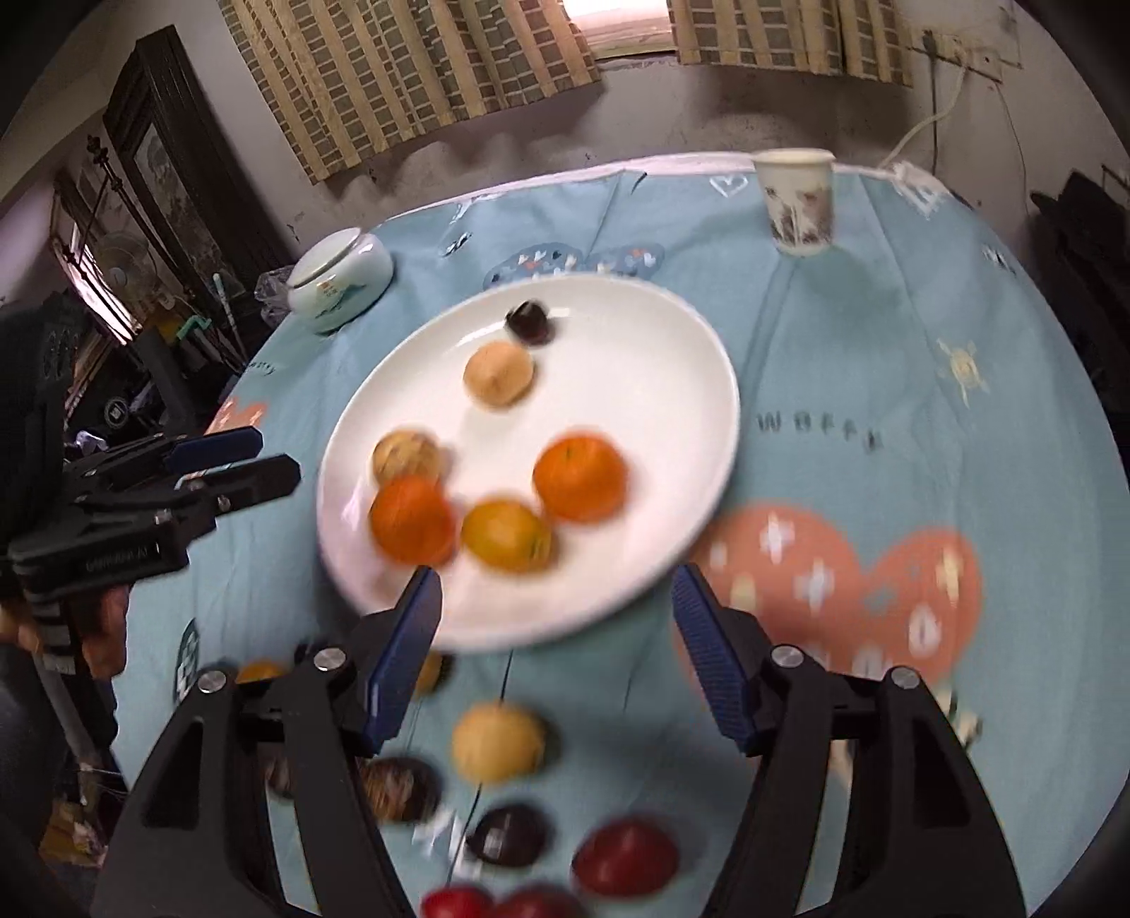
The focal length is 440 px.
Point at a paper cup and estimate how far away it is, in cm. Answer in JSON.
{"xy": [799, 202], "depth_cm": 24.6}
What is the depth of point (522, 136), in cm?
83.4
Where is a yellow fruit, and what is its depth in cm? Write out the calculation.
Position in the image: (506, 535)
Endpoints: (470, 510), (550, 567)
Size in pixels = sqrt((550 - 470)**2 + (567 - 510)**2) = 98 px
Actual size ~ 4.3 cm
Distance from the camera = focal length * actual size / size in pixels = 440 * 4.3 / 98 = 19.3 cm
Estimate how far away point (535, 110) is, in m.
0.767
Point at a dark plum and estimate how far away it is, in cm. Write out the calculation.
Position in the image: (530, 322)
Endpoints: (515, 307), (550, 340)
Size in pixels = sqrt((550 - 515)**2 + (340 - 307)**2) = 48 px
Actual size ~ 3.3 cm
Distance from the camera = focal length * actual size / size in pixels = 440 * 3.3 / 48 = 30.2 cm
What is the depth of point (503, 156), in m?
0.893
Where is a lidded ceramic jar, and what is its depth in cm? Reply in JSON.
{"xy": [340, 279], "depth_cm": 39.8}
